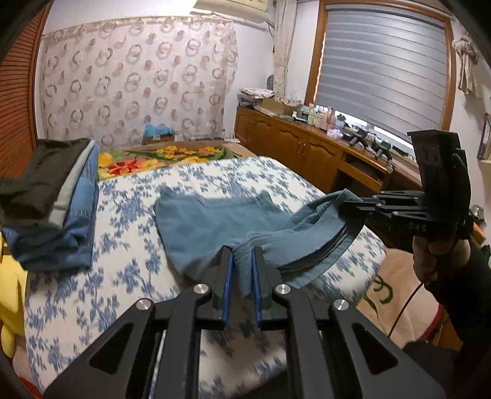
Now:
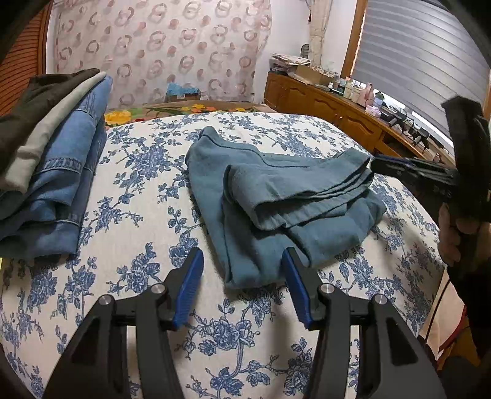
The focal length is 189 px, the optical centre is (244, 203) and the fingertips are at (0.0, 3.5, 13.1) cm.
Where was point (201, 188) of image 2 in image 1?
[163, 226]
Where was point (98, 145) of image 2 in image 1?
[96, 197]
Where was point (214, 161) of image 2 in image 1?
[169, 208]
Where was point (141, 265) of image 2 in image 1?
[130, 271]
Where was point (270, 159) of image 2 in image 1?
[210, 202]
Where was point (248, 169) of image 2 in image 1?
[191, 212]
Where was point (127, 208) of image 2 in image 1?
[120, 239]
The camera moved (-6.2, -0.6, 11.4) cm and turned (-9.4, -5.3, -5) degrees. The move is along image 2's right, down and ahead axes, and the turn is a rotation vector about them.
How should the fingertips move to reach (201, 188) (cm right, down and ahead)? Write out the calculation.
Same point in image 1: (163, 226)
Lens distortion: too large to triangulate
Estimated depth ≈ 16.6 cm
Right of the camera = (x - centre x) · depth / focal length = (201 - 244) · 16.6 / 189 = -3.8 cm
Down from the camera = (y - centre y) · depth / focal length = (188 - 203) · 16.6 / 189 = -1.3 cm
Offset = (right, down, depth) - fingertips = (-3.8, -1.3, 16.6) - (0.0, 3.5, 13.1) = (-3.8, -4.8, 3.5) cm
If I closed now, would that point be between the fingertips? no
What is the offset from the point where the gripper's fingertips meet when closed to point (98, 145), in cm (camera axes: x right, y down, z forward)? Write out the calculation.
Same point in image 1: (96, 197)
Lens distortion: too large to triangulate
Estimated depth ≈ 18.8 cm
Right of the camera ≈ -19.4 cm
Down from the camera ≈ -7.8 cm
Offset = (right, down, depth) - fingertips = (-19.4, -7.8, 18.8) - (0.0, 3.5, 13.1) = (-19.4, -11.3, 5.7) cm
If I closed now, would that point be between the fingertips? no
